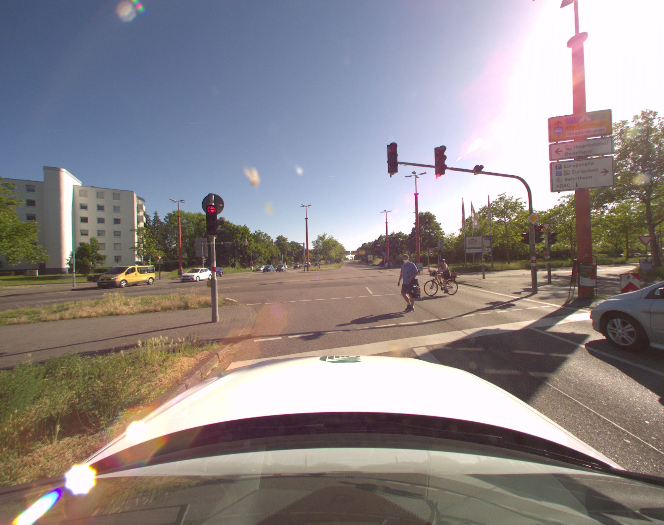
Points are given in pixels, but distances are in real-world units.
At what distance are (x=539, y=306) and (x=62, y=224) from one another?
7253 cm

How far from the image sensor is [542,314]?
7.01 m

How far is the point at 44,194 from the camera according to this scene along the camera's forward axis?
1860 inches

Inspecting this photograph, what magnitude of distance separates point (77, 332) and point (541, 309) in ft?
42.5

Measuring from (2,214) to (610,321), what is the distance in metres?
60.8

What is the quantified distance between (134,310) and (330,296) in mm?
7489

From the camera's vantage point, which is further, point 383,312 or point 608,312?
point 383,312

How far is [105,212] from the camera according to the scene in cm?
5461

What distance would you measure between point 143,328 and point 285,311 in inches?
146

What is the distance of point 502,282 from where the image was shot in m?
16.2

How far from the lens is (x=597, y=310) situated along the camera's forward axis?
465 centimetres

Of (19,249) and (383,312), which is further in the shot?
(19,249)

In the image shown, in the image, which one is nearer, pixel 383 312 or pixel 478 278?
pixel 383 312

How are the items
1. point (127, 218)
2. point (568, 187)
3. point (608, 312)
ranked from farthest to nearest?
point (127, 218)
point (568, 187)
point (608, 312)

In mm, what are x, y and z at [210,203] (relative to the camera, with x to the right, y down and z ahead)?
(-3499, -1587, 6901)

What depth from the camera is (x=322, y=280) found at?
70.3ft

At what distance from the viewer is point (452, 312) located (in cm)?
750

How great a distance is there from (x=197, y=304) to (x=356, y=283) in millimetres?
10842

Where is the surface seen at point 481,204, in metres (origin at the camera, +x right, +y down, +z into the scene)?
(22.39, -8.57, 38.35)

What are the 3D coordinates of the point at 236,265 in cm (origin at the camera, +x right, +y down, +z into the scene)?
(-2770, 128, 6854)

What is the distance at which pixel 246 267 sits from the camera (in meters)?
76.3

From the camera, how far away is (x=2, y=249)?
104ft

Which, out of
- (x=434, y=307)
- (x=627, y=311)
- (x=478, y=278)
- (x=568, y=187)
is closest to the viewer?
(x=627, y=311)
